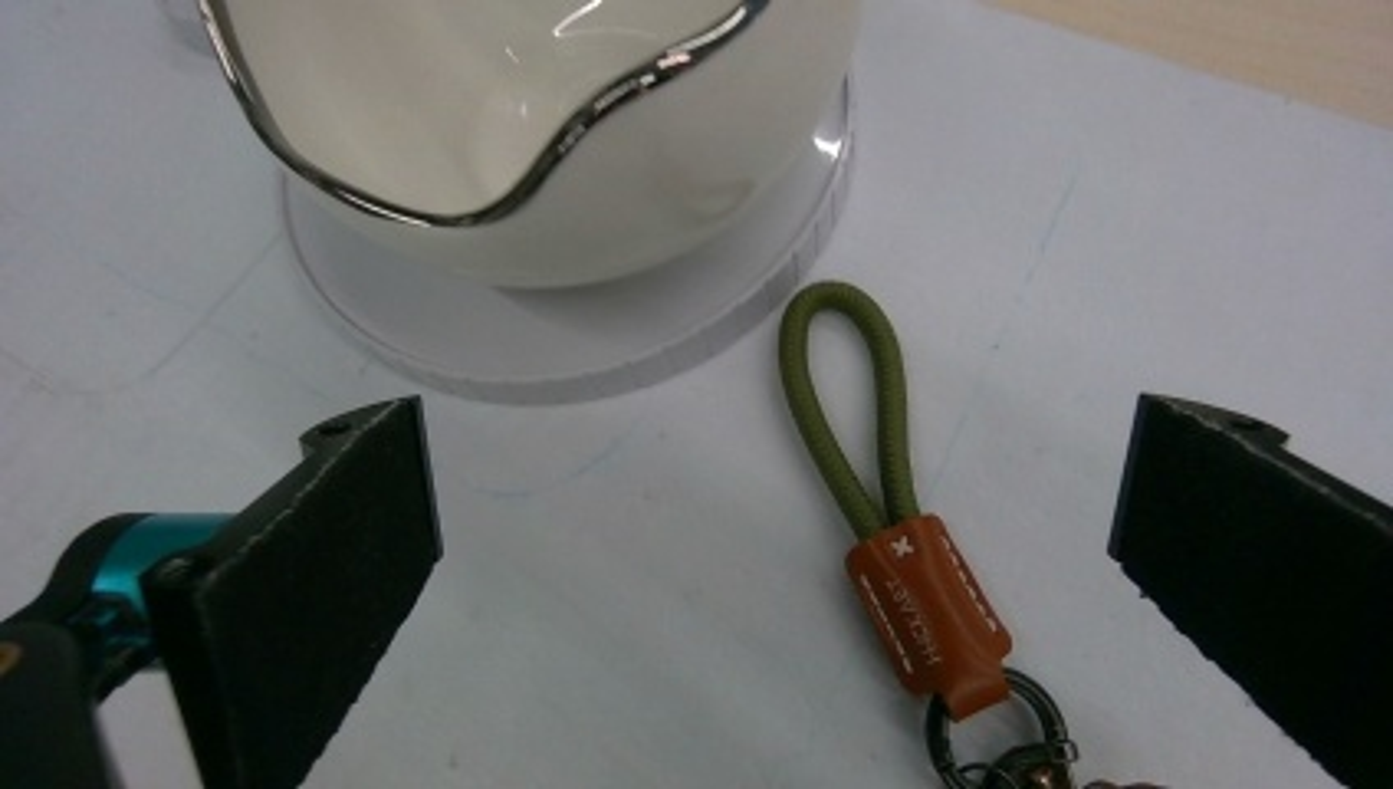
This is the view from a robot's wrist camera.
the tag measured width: 2 centimetres
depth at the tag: 14 centimetres
